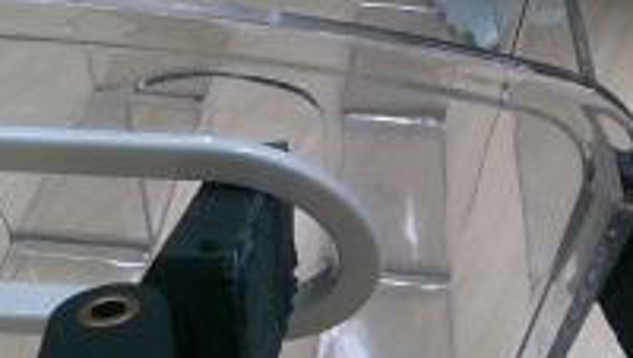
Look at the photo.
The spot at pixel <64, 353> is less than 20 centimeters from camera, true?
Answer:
Yes
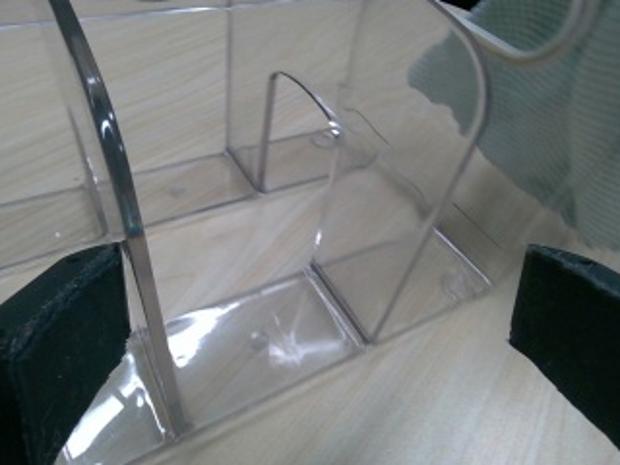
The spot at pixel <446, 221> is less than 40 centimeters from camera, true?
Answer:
Yes
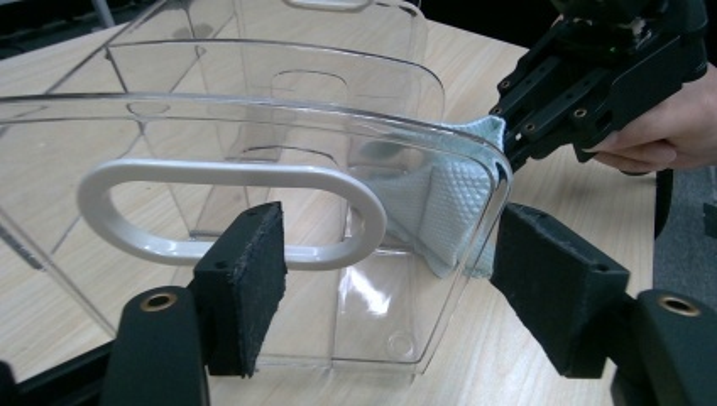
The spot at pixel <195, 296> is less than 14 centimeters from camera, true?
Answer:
Yes
